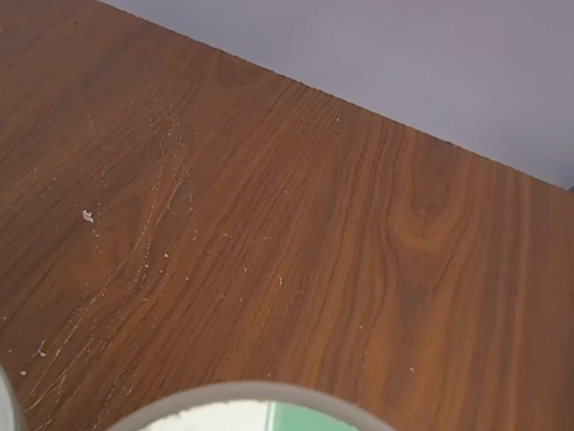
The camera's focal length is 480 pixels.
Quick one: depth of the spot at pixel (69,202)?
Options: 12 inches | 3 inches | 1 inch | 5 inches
12 inches
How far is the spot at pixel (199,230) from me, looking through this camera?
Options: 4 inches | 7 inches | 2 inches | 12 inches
12 inches
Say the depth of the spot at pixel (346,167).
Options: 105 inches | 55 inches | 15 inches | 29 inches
15 inches
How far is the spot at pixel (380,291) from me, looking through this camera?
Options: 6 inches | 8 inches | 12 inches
12 inches
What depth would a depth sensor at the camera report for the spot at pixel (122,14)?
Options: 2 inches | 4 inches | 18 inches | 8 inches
18 inches
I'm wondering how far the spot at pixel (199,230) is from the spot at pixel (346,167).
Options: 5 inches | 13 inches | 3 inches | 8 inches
5 inches
